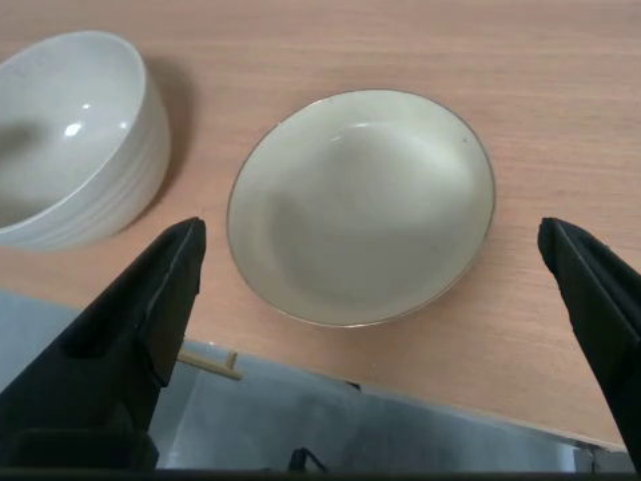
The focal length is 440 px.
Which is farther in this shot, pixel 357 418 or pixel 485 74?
pixel 357 418

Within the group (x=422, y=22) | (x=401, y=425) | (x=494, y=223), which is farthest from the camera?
(x=401, y=425)

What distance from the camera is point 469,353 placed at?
0.210 metres

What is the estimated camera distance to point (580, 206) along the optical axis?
0.232m

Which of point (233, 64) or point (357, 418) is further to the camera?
point (357, 418)

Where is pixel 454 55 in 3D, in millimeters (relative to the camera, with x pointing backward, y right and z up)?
(-322, 101, 139)

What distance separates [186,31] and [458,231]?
36.0 centimetres

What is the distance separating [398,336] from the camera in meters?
0.223

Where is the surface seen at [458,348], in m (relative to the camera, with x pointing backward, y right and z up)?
(-0.212, 0.068, -0.053)

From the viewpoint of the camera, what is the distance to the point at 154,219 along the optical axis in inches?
12.39

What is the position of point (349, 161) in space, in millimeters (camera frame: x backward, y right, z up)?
(-293, 20, 53)

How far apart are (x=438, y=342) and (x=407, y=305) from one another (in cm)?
2.4

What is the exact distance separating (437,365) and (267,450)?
0.879 meters

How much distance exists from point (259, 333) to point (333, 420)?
2.534 ft

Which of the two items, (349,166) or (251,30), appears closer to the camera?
(349,166)

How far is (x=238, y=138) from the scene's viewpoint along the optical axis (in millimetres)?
337

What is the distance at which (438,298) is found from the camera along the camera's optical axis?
0.745 ft

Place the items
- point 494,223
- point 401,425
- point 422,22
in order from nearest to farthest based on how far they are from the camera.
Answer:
point 494,223
point 422,22
point 401,425

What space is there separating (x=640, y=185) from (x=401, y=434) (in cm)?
78.0

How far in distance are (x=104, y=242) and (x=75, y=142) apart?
88 millimetres

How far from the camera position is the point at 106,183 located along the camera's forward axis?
0.255 metres

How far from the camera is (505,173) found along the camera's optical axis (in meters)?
0.256

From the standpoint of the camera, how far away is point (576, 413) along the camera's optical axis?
18.4 cm
